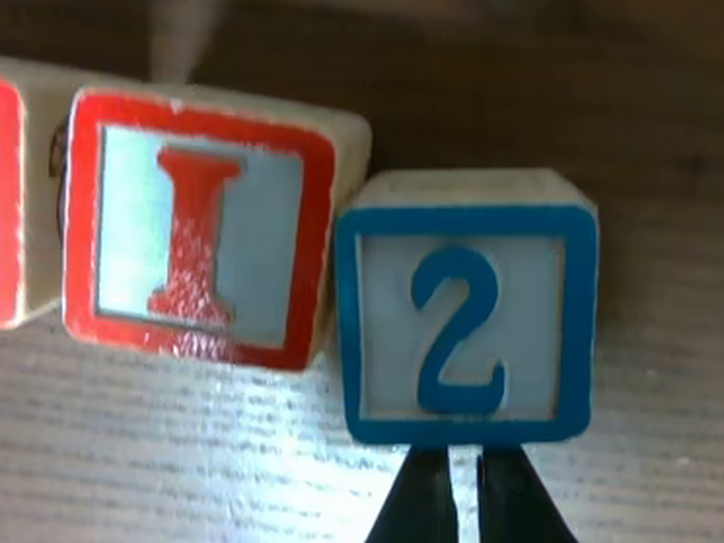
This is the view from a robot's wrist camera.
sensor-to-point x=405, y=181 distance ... 86 mm
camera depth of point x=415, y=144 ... 97 mm
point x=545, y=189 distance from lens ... 77 mm
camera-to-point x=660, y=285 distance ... 97 mm
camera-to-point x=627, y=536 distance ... 110 mm
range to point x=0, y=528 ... 127 mm
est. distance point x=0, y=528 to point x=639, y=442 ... 117 mm
